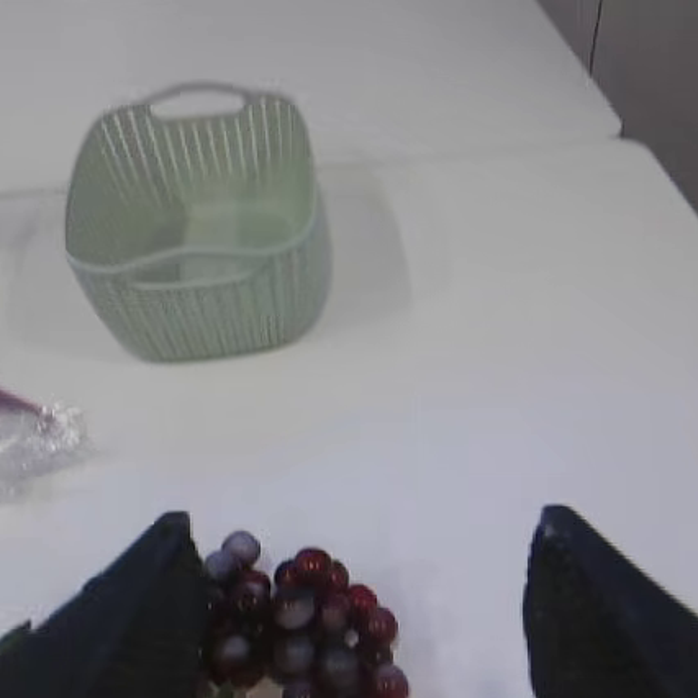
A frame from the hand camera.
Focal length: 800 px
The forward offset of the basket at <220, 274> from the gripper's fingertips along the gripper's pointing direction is 341 mm.
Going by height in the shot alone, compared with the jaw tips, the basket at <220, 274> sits higher.
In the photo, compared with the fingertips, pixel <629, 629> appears lower.
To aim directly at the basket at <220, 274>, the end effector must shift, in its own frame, down.
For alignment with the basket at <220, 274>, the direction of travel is left.
